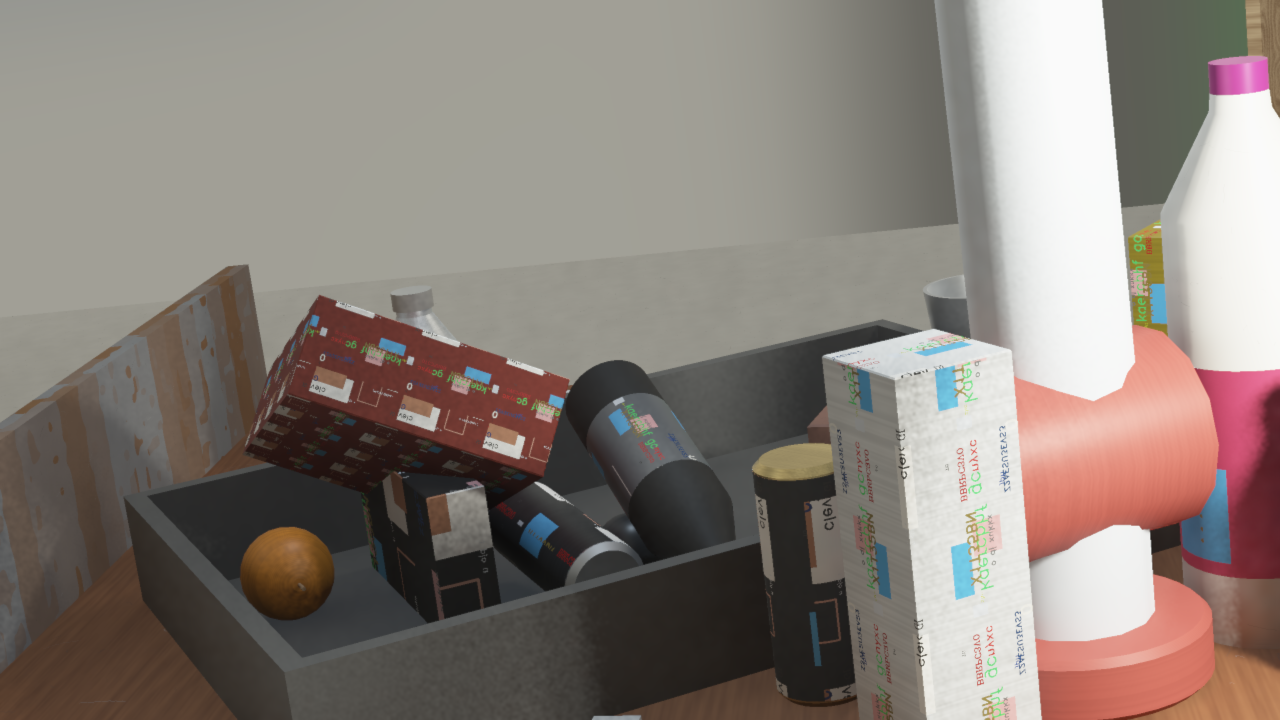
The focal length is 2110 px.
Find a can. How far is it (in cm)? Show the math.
Pixel: (804, 575)
Opposite edges: (790, 445), (817, 706)
Size in the image = √((817 − 790)² + (706 − 445)²) = 262 px
Actual size ≈ 14.0 cm
Depth = focal length × actual size / size in the image = 2110 × 14.0 / 262 = 112.7 cm
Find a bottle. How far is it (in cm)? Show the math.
Pixel: (649, 461)
Opposite edges: (609, 487), (689, 437)
Size in the image = √((689 − 609)² + (487 − 437)²) = 94 px
Actual size ≈ 5.9 cm
Depth = focal length × actual size / size in the image = 2110 × 5.9 / 94 = 132.4 cm
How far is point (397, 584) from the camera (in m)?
1.38
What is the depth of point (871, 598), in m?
1.03
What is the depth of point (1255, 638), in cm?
113.3
